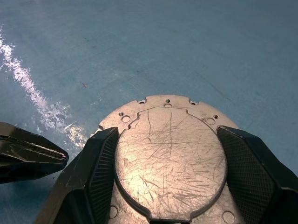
(1) Estimate how far from the lens the lid at x=170, y=156 is.
A: 6.8 inches
B: 1.9 inches
C: 3.6 inches
Solution: C: 3.6 inches
(2) Compare the depth of pixel x=268, y=90 and pixel x=170, y=185; which is closer to the camera?
A: pixel x=268, y=90
B: pixel x=170, y=185
Solution: B: pixel x=170, y=185
(3) Is the camera more than 20 inches away from pixel x=212, y=11?
A: Yes
B: No
Solution: B: No
(4) What depth would a depth sensor at the camera report for pixel x=138, y=144?
A: 3.8 inches
B: 2.1 inches
Solution: A: 3.8 inches
(5) Distance of the lid at x=170, y=156 relative to pixel x=111, y=58?
A: 10.8 inches
B: 4.2 inches
C: 6.7 inches
Solution: C: 6.7 inches
(6) Which sits further from the lens, pixel x=152, y=33 or pixel x=119, y=98?
A: pixel x=152, y=33
B: pixel x=119, y=98
Solution: A: pixel x=152, y=33
(7) What depth would a depth sensor at the camera report for pixel x=111, y=58?
A: 15.4 inches
B: 8.9 inches
Solution: B: 8.9 inches
(8) What is the true 3D distance from pixel x=138, y=144 to pixel x=212, y=11?
A: 7.0 inches
B: 12.4 inches
Solution: B: 12.4 inches
